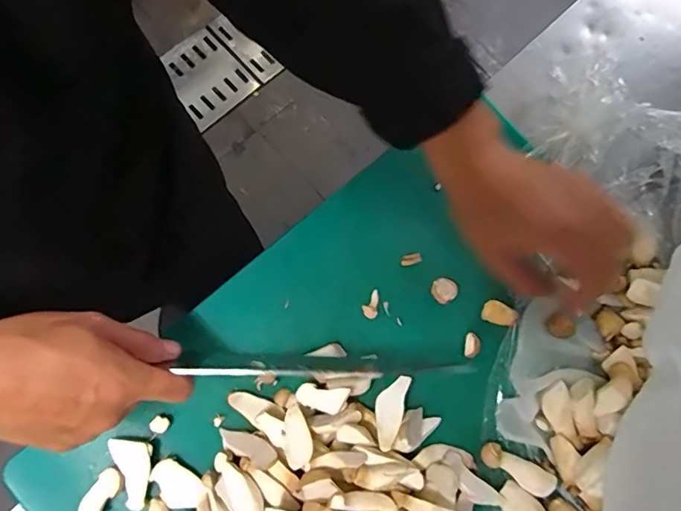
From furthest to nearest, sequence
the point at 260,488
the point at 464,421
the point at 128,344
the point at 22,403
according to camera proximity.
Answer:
the point at 464,421, the point at 260,488, the point at 128,344, the point at 22,403

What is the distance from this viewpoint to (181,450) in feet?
1.24

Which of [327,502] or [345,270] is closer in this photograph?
[327,502]

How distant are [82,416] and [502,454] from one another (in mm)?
294

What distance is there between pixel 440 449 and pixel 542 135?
0.28 meters

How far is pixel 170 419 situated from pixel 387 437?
164 mm

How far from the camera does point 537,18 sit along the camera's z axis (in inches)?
61.39

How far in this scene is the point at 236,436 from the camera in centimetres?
38.4

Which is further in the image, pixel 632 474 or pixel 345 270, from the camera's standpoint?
pixel 345 270

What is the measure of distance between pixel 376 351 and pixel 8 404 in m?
0.25

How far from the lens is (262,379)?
0.39 metres

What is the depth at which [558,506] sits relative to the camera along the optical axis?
0.38 m

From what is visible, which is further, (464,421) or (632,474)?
(464,421)

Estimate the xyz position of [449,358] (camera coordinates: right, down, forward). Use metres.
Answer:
(0.088, 0.084, 0.407)

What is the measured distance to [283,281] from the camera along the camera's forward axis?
417 mm

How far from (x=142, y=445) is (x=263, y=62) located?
1266 mm

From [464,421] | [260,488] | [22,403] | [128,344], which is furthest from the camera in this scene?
[464,421]

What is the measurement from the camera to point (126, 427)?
0.38 meters

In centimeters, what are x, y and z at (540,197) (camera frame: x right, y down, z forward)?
(13.2, -3.9, 32.9)

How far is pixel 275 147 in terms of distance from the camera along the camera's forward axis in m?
1.39

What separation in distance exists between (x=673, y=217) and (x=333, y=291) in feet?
0.93

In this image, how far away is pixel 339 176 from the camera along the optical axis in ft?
4.47

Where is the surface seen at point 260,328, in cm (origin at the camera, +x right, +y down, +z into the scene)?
(-6.3, 5.8, 40.0)
